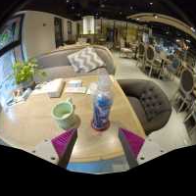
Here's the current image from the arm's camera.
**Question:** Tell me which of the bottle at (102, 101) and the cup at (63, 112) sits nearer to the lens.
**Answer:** The closer one is the bottle.

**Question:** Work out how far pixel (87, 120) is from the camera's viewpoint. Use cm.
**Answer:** 40.8 centimeters from the camera.

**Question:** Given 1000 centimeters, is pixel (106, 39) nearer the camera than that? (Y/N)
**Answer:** Y

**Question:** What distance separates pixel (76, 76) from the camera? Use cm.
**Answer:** The camera is 117.1 centimeters from pixel (76, 76).

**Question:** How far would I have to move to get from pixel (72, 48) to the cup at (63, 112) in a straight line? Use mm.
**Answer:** Close to 1381 millimeters.

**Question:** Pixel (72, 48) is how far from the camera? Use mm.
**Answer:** Roughly 1334 millimeters from the viewpoint.

